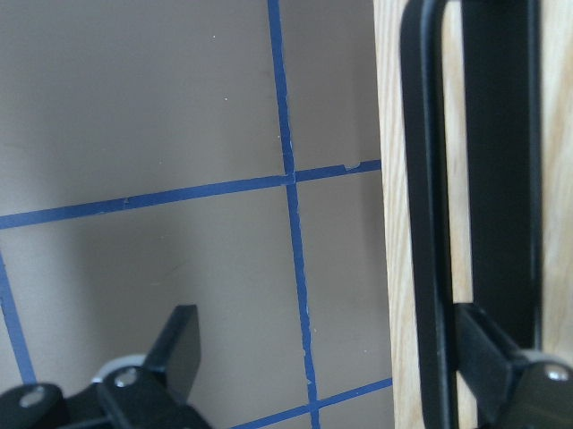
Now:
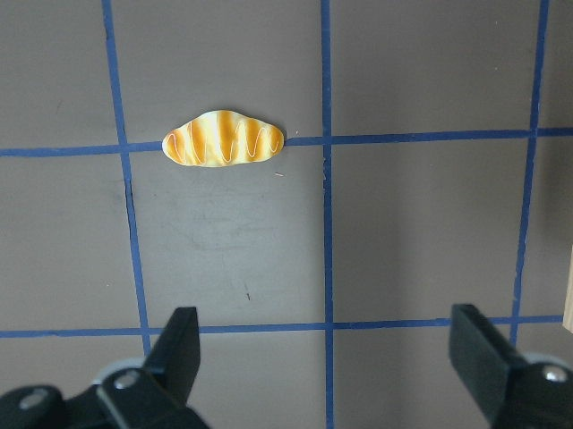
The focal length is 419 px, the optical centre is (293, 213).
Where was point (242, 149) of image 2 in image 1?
out of view
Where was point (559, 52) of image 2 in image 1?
[302, 73]
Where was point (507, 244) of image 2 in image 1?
[285, 319]
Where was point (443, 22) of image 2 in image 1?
[136, 38]
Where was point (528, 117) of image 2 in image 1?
[281, 159]
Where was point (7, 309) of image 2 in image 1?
out of view
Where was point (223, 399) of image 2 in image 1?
out of view
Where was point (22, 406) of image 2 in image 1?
on the gripper
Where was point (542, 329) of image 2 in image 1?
[347, 407]
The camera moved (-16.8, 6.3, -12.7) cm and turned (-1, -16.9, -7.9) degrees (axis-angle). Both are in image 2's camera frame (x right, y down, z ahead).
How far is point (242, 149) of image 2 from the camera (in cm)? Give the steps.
Same point in image 1: out of view, so can't triangulate
Depth ≈ 46.3 cm
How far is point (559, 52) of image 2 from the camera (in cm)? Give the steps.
Same point in image 1: (302, 73)
Lens distortion: small
Without the rotation = (302, 73) rotated by (1, 16.9, 7.9) degrees = (452, 68)
Parallax in x = 452 - 559 = -107 px
Pixels from centre = 452 - 293 = 159 px
Depth = (focal length · move right - pixels from centre · move ahead) / parallax = (419 · (-16.8) - 159 · (-12.7)) / (-107) = (-7039.2 - (-2019.3)) / (-107) = -5019.9 / (-107) = 46.9 cm
